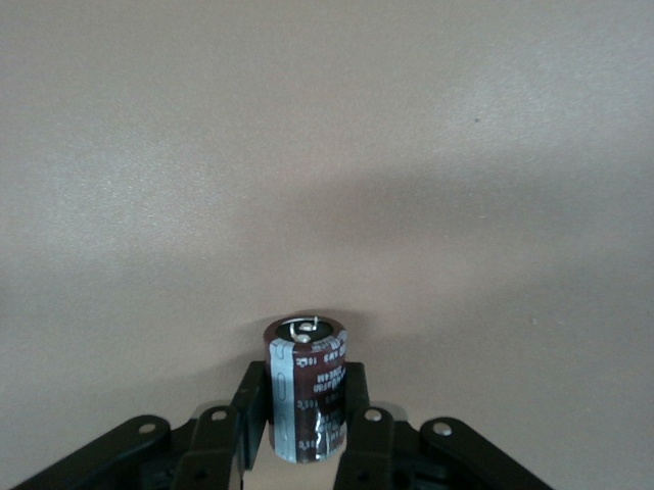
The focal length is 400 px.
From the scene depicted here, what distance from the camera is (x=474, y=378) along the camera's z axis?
0.577 feet

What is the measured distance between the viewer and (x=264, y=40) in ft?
0.51

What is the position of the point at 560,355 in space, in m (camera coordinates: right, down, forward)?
(0.103, 0.048, 0.176)

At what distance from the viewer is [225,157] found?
0.16 m

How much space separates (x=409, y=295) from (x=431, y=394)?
0.154 ft

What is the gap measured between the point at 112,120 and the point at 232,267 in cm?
7.5

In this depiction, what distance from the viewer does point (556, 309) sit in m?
0.17

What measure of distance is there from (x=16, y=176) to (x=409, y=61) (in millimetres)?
164

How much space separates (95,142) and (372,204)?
11.5 centimetres

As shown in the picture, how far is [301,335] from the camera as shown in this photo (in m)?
0.14

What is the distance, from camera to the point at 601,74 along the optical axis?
160mm

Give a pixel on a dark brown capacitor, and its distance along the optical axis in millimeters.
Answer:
[307, 378], 134 millimeters

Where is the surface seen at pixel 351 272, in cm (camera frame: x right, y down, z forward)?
(0.9, 1.0, 16.8)

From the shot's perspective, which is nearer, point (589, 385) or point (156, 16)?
point (156, 16)

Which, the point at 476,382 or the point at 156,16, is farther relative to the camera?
the point at 476,382

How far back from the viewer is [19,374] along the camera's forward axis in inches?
6.66

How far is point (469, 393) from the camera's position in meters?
0.18
